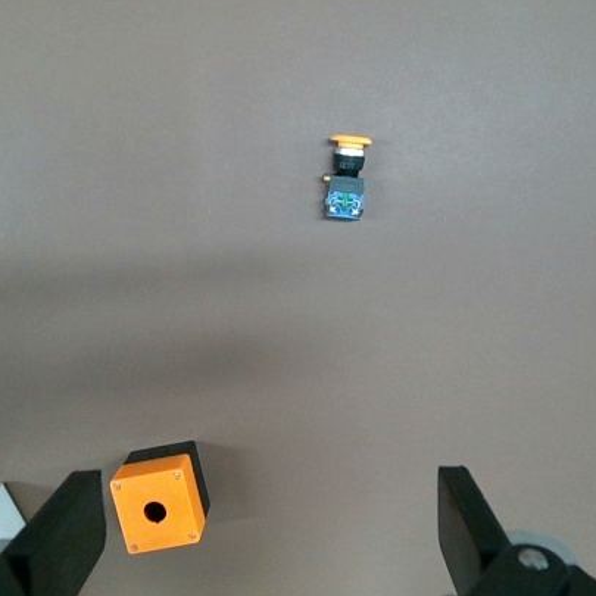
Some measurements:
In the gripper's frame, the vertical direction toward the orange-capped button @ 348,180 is up.
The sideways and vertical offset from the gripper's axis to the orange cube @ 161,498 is 12.5 cm left and 19.7 cm down.
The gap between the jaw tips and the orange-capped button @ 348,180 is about 39.5 cm.
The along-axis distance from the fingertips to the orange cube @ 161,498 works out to 35.5 cm.
